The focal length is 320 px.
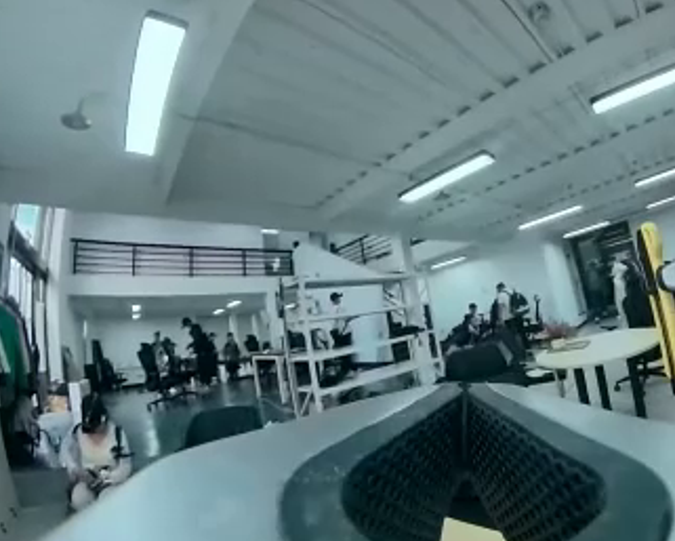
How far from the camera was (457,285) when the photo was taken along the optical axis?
16.624ft

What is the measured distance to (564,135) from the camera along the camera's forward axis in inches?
103.21

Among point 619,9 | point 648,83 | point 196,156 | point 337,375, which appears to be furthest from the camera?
point 337,375

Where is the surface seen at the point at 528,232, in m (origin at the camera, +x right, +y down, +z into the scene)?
(3.049, -0.579, 4.452)

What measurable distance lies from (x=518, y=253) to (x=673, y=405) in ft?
10.873

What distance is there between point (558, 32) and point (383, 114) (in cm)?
149.4

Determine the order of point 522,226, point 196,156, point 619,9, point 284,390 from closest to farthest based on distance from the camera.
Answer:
1. point 619,9
2. point 196,156
3. point 522,226
4. point 284,390

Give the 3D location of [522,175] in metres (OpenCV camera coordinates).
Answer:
(2.447, -1.290, 3.650)

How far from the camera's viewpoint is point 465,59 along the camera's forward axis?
69.39 inches

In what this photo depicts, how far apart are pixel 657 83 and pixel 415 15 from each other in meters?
1.793

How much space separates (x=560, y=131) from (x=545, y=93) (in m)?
1.011

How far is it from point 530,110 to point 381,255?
3829mm

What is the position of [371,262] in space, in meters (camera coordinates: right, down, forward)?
(0.602, -0.150, 5.905)

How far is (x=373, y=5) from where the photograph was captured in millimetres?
1416

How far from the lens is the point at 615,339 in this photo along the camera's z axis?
1806 mm

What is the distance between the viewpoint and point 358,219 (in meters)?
4.646

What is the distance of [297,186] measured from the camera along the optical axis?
3685mm

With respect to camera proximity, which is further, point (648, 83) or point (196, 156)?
point (196, 156)

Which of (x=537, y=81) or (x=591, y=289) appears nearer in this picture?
(x=537, y=81)

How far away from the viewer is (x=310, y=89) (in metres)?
2.133

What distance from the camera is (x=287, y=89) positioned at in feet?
6.959

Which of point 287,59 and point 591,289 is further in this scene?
point 591,289

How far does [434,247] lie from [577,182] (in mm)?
2625
